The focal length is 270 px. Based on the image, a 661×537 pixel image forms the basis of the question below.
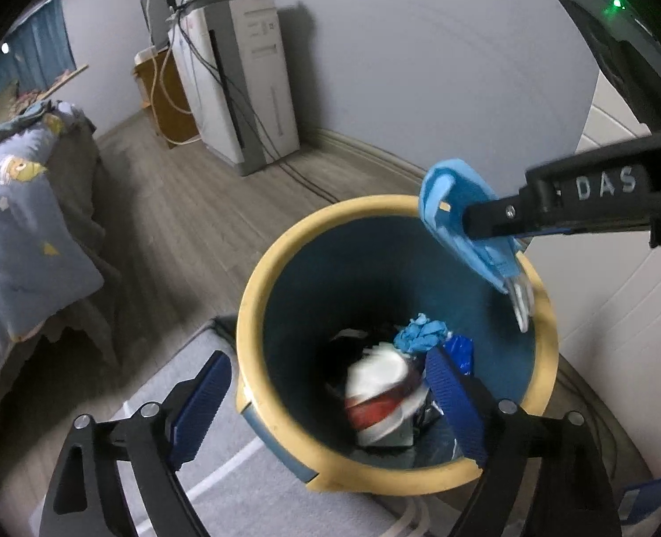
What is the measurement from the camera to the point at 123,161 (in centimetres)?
116.3

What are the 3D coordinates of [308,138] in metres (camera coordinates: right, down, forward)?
(-0.078, -0.457, 0.884)

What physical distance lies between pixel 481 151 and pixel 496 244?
474 millimetres

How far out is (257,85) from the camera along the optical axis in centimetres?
63.5

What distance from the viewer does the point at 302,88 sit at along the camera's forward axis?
0.751m

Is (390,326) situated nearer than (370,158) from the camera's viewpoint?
Yes

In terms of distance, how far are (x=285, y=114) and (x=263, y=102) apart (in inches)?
3.79

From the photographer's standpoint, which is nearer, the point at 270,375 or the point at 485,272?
the point at 485,272

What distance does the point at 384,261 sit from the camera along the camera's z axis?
31.5 centimetres

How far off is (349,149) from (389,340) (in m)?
0.617

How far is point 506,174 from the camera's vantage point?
1.481ft

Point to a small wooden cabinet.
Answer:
(166, 108)

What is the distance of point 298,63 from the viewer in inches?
26.62

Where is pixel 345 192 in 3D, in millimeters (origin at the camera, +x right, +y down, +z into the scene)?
(39, -201, 706)

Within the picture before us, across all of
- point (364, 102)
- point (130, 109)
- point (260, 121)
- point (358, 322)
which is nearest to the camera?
point (358, 322)

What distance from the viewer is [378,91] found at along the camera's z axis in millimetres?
565

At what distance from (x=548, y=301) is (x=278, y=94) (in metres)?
0.838

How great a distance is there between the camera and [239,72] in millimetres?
571
